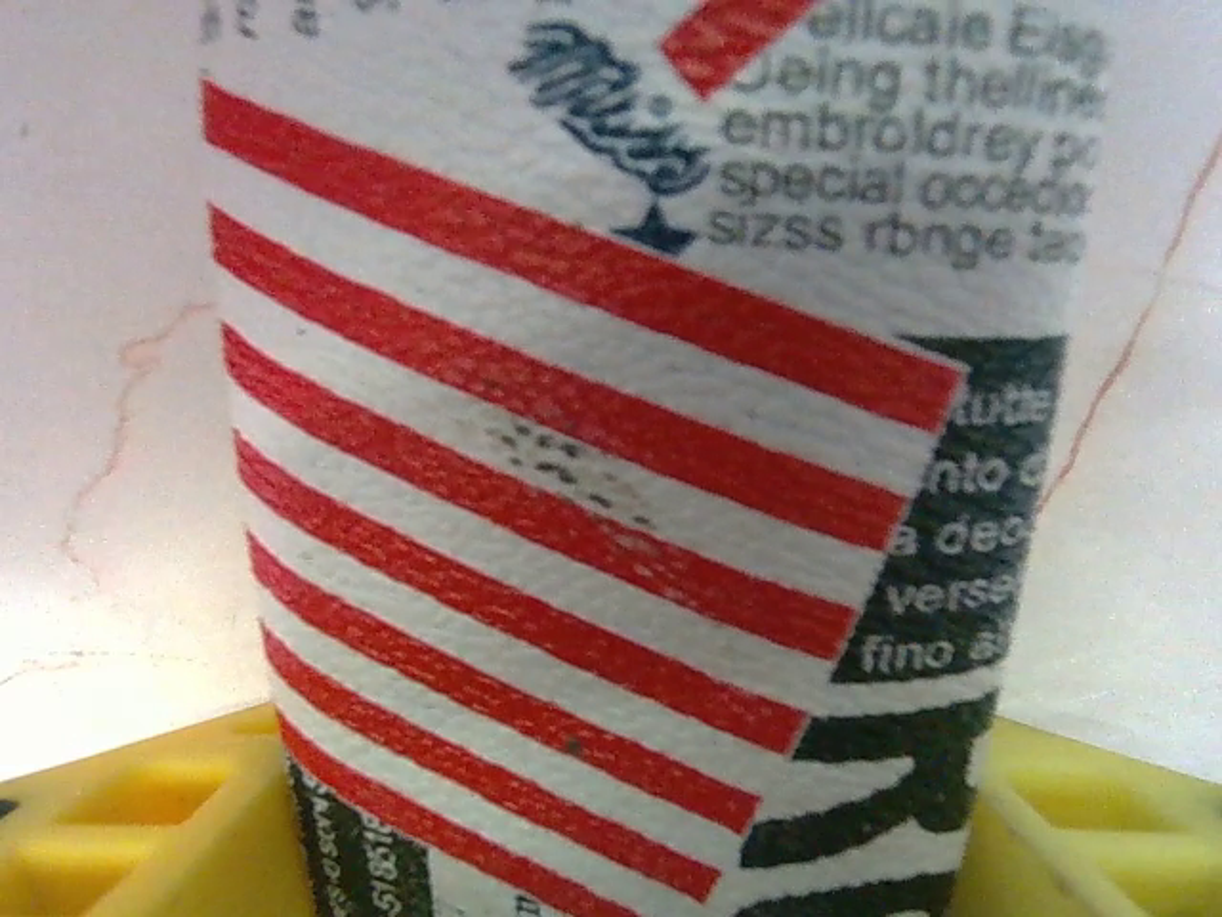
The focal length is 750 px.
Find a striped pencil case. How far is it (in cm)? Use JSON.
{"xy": [611, 478], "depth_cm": 4.9}
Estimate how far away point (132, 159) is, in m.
0.07
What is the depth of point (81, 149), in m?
0.07
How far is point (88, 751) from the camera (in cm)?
10.5
